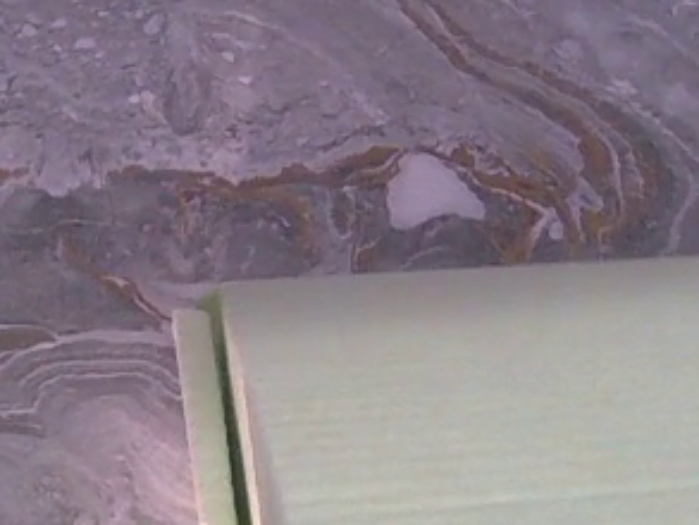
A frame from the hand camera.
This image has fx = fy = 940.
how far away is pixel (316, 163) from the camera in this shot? 8.1 inches, roughly.
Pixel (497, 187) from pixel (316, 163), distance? roughly 1.6 inches
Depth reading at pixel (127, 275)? It's 7.4 inches away.
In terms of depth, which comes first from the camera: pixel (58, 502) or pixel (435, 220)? Pixel (58, 502) is closest.
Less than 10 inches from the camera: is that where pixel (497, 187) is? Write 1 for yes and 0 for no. 1
